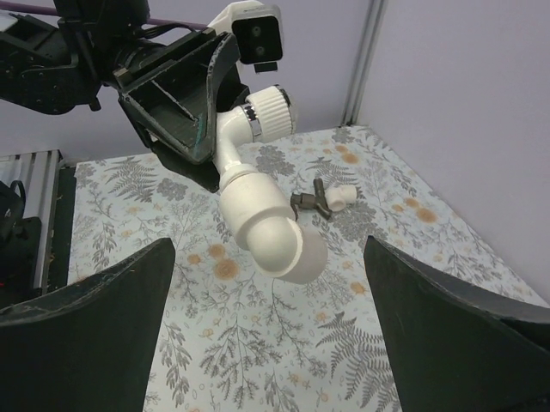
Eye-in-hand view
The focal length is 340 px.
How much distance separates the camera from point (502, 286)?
about 21.7 in
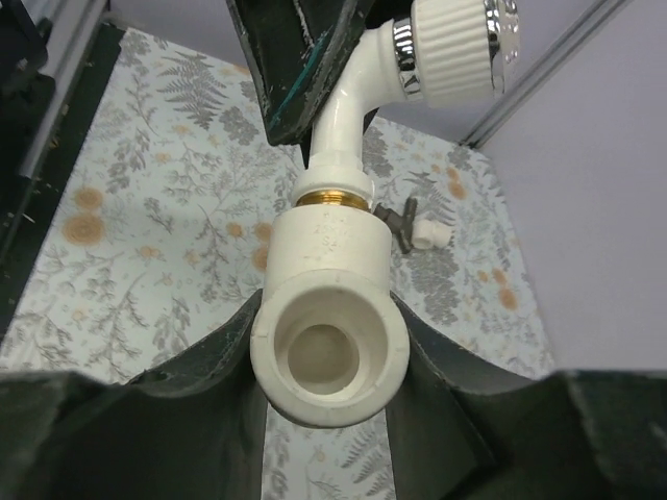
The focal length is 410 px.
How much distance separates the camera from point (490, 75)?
about 5.0 in
